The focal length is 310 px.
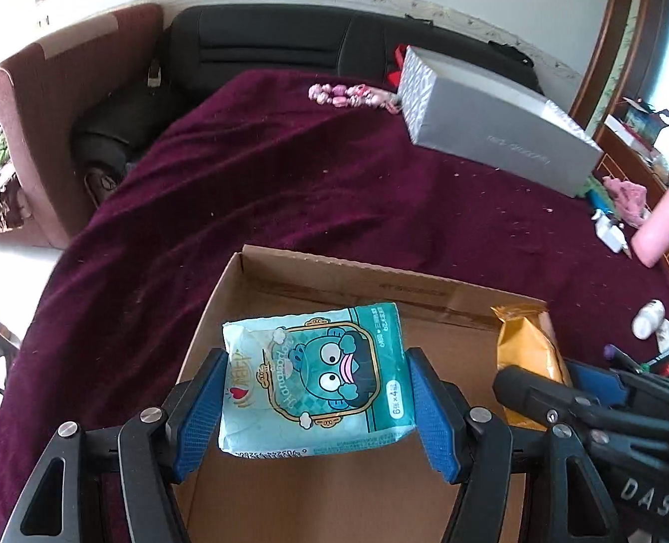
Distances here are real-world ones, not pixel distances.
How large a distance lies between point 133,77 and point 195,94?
323mm

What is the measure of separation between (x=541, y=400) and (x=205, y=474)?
0.495 ft

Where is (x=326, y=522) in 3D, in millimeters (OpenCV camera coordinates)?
(-2, 119, 110)

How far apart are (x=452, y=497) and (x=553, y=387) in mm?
85

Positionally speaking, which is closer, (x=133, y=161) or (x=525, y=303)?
(x=525, y=303)

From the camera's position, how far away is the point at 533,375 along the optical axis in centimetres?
10.2

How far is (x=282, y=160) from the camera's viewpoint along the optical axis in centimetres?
25.9

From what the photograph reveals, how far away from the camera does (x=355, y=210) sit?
9.73 inches

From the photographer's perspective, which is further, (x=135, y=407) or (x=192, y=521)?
(x=135, y=407)

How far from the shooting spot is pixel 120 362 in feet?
0.45

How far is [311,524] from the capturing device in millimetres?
108

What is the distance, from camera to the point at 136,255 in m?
0.18

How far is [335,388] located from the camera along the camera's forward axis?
3.82 inches

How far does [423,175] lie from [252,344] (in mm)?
255

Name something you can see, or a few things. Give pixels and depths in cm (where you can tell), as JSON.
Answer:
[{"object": "sofa", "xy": [48, 103]}, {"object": "open cardboard box", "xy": [262, 268], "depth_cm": 16.6}, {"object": "maroon cloth", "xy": [312, 178], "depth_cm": 26.5}, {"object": "teal tissue pack", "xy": [312, 378], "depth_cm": 9.9}, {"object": "gold foil packet", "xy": [527, 343], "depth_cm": 15.4}, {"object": "grey shoe box", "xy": [497, 123], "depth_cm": 29.6}]

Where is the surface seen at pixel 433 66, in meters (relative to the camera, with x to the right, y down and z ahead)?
(0.160, -0.318, 0.380)

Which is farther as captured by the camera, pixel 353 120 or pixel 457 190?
pixel 353 120

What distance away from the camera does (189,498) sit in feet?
0.34
